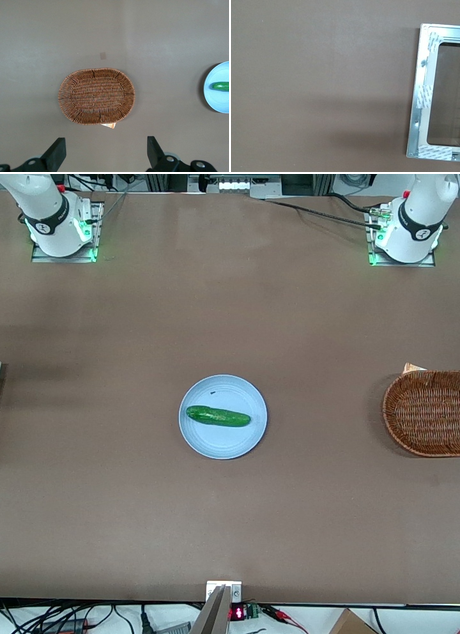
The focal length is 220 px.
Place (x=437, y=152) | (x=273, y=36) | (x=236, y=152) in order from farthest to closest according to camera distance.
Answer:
1. (x=236, y=152)
2. (x=273, y=36)
3. (x=437, y=152)

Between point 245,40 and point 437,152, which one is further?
point 245,40

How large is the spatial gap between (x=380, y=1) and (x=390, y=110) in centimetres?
23.9

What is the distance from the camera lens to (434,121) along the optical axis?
48.7 centimetres

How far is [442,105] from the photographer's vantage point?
19.00 inches

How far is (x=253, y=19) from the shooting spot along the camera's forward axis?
1.636 feet

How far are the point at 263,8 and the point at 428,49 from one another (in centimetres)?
36.3

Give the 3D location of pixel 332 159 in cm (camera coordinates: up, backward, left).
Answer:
(-17.9, -51.6, 3.3)

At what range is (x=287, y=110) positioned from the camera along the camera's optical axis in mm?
513

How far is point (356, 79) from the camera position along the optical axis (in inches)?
19.40

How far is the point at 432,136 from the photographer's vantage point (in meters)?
0.49

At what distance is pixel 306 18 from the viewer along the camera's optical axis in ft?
1.60

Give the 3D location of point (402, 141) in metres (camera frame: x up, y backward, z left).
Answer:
(-0.133, -0.499, -0.137)

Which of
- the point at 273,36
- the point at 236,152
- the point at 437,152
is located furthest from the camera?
the point at 236,152

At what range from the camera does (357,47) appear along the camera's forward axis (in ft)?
1.59

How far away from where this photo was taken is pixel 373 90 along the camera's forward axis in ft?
1.61

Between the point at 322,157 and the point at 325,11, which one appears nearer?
the point at 325,11

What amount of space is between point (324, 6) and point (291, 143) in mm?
321

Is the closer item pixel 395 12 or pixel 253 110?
pixel 395 12

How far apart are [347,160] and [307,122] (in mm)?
133

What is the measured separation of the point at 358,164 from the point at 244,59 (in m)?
0.36

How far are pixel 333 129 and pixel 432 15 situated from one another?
1.109 ft

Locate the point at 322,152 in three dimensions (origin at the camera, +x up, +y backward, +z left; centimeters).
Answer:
(-16.1, -51.6, 5.7)
